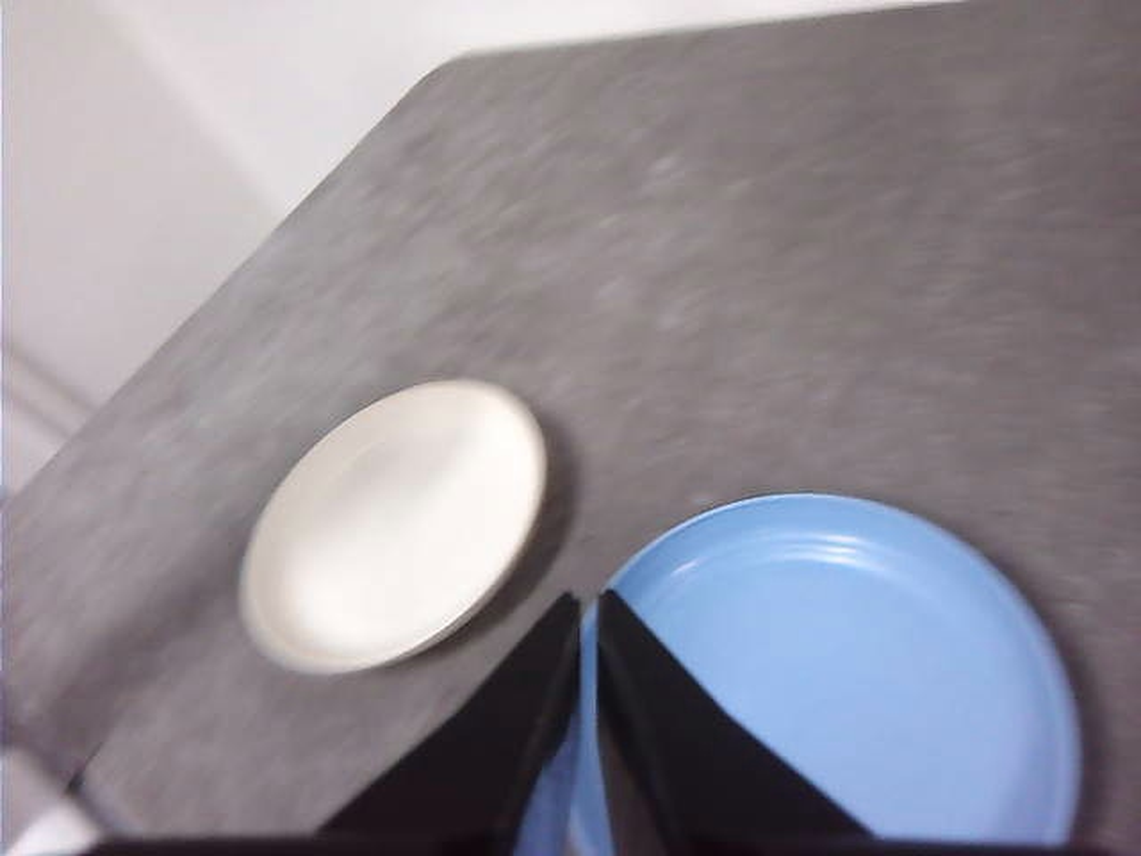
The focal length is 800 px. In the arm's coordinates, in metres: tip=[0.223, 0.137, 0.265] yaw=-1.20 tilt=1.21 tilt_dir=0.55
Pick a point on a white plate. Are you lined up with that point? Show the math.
White plate: pixel (396, 521)
Going straight down, the gripper lands: below the image
Offset right in the image ≈ -0.224 m
Offset up in the image ≈ 0.247 m
Image right, in the arm's axes = (cos(yaw), sin(yaw)) = (cos(-1.20), sin(-1.20)) = (0.362, -0.932)
Image up, in the arm's axes = (-sin(yaw), cos(yaw)) = (0.932, 0.362)
Move = offset right × image right + offset up × image up = -0.224 × (0.362, -0.932) + 0.247 × (0.932, 0.362) = (0.149, 0.298) m
Goal = tip + move = (0.223, 0.137) + (0.149, 0.298) = (0.372, 0.435) m
Distance to move = √(0.149² + 0.298²) = 0.333 m
Lined up (within 0.02 m)? 0.333 ≥ 0.02, so no
